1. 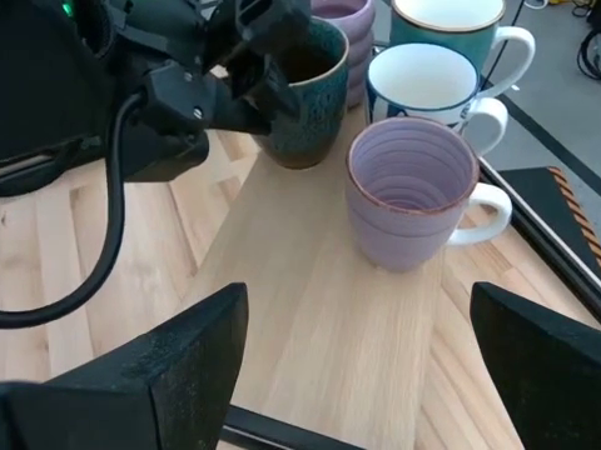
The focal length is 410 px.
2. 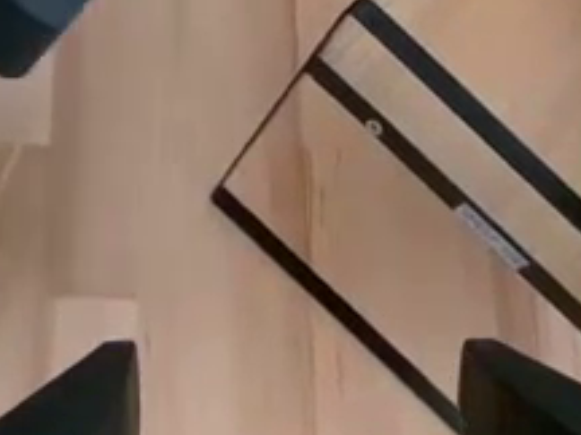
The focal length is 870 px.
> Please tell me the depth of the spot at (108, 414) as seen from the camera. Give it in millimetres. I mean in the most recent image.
83
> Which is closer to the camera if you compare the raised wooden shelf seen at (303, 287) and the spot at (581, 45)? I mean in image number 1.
raised wooden shelf seen at (303, 287)
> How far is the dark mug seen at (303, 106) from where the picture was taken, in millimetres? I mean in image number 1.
317
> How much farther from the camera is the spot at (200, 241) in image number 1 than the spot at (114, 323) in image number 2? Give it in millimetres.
120
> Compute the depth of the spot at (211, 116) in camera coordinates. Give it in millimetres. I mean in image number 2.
481
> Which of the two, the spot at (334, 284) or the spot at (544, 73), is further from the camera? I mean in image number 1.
spot at (544, 73)
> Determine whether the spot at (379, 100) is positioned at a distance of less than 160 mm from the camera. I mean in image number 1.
No.
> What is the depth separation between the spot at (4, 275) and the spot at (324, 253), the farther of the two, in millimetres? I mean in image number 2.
63
